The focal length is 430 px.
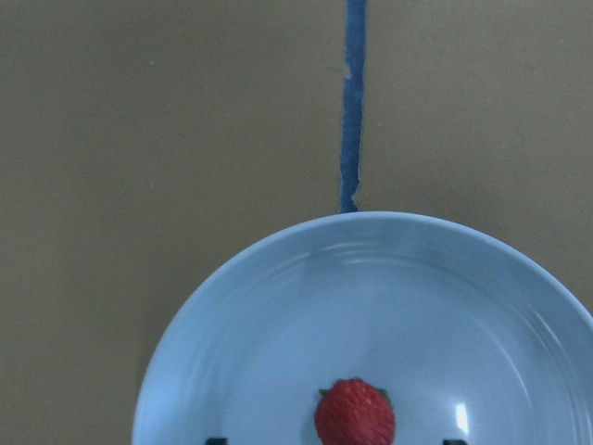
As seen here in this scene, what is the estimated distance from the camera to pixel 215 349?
0.188 m

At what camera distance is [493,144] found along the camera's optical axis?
191 millimetres

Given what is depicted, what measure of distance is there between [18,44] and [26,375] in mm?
164

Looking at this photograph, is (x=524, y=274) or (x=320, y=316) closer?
(x=524, y=274)

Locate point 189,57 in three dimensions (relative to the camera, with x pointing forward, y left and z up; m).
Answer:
(0.206, 0.052, 0.079)

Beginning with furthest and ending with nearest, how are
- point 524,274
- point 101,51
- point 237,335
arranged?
point 101,51 > point 237,335 > point 524,274

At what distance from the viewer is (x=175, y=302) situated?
0.661 ft

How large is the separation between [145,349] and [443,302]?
13.9 cm

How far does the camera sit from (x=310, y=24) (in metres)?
0.201

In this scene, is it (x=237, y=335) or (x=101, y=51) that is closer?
(x=237, y=335)

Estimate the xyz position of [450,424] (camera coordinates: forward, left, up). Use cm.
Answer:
(18.5, -6.6, -8.8)

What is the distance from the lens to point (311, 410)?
0.191 meters

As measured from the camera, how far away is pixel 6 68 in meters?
0.214

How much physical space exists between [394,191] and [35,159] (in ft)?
0.572

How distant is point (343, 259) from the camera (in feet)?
0.606

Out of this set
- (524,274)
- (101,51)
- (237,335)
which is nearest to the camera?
(524,274)

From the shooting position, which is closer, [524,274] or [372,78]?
[524,274]

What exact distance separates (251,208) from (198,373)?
7.7cm

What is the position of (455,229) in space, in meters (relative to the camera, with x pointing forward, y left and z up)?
(0.166, -0.061, -0.003)

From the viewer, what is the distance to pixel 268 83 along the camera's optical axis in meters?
0.202

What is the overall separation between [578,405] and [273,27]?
21.1cm

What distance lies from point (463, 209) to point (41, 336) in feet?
0.682

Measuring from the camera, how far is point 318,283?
7.43 inches
